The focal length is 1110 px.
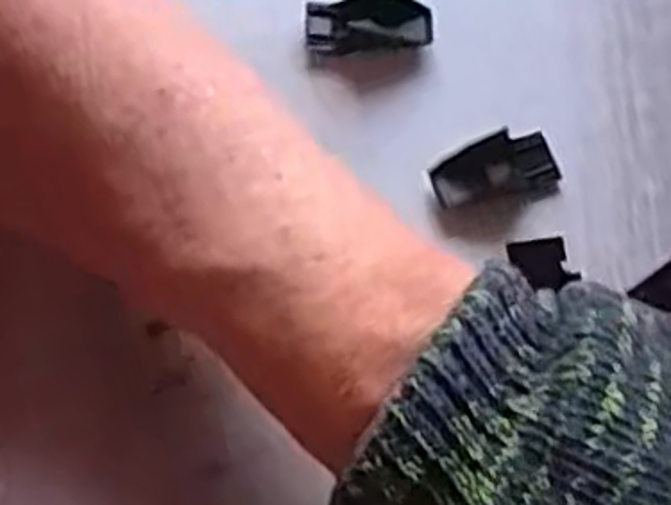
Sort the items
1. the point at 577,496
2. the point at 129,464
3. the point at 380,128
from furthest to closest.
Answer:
the point at 380,128
the point at 129,464
the point at 577,496

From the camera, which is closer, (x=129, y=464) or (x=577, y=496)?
(x=577, y=496)

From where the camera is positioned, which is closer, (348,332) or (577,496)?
(577,496)

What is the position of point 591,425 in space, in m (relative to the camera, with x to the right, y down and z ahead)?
(0.054, 0.037, 0.235)

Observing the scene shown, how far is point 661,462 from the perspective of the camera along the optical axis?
230 millimetres

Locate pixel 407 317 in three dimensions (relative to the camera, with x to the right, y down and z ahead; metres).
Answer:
(0.017, 0.016, 0.267)

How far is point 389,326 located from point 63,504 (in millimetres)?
126

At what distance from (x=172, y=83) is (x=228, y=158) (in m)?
0.03

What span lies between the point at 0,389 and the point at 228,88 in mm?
120

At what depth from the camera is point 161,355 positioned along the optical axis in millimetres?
340

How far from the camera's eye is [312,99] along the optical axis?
14.66 inches

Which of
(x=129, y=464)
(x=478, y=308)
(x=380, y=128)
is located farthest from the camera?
(x=380, y=128)

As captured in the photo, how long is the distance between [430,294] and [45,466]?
5.32 inches

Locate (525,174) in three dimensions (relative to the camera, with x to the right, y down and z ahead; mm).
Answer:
(62, -25, 363)

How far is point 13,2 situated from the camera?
10.96 inches

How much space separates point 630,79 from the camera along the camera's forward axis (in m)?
0.38

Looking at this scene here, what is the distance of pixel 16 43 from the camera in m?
0.27

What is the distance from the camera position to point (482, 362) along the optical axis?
0.831ft

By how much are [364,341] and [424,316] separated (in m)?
0.02

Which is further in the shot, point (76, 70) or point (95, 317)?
point (95, 317)

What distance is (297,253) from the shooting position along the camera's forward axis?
268mm

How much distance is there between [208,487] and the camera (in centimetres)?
32.9

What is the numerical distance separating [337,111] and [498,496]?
0.559ft
